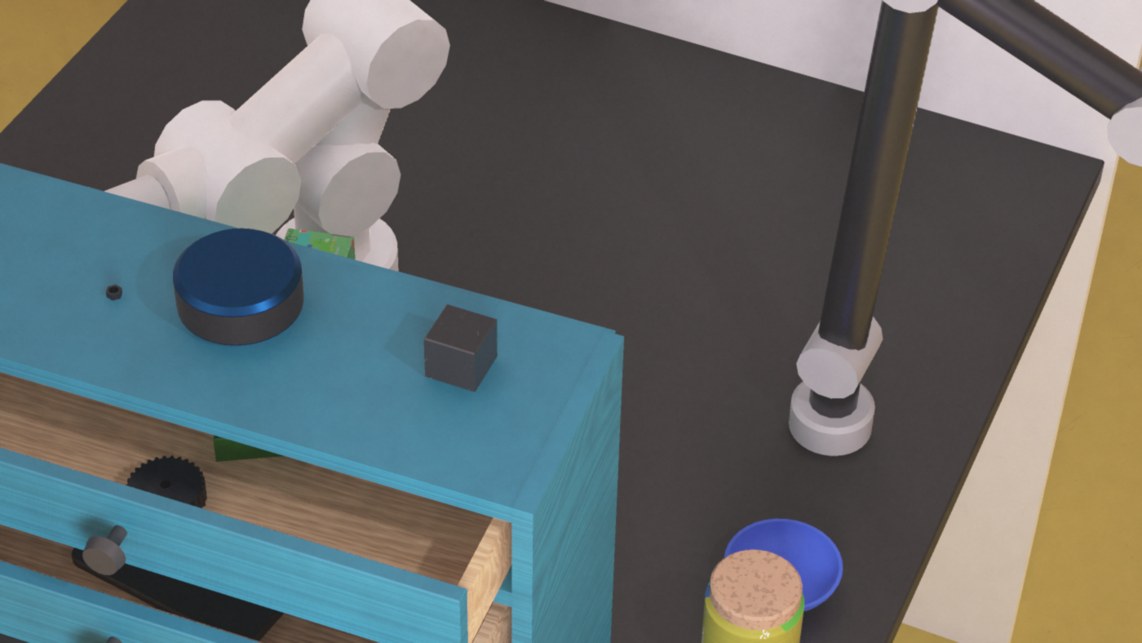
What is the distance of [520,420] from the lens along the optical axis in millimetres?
1602

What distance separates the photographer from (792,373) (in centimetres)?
223.9

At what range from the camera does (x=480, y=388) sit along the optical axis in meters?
1.62

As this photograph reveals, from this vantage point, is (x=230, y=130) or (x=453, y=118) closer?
(x=230, y=130)

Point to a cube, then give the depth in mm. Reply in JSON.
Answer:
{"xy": [461, 348], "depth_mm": 1597}

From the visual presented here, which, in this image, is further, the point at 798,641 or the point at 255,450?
the point at 798,641

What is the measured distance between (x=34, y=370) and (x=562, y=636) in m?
0.40

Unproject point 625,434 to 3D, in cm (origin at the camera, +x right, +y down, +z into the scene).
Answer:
(4.8, 9.9, 218.2)

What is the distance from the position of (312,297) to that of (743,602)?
1.430 ft

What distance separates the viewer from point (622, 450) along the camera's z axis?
2.17 meters

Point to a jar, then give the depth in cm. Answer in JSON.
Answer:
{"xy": [753, 600], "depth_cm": 189.2}

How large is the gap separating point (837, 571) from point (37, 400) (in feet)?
2.26

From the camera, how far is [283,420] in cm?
159.8

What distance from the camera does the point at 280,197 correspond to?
2.14 m

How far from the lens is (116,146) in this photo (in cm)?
244.7

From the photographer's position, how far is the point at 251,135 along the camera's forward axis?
83.72 inches

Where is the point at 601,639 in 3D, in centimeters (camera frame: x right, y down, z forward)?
(2.3, 23.6, 185.0)

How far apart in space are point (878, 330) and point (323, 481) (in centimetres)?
63.3

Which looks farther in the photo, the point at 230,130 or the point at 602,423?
the point at 230,130
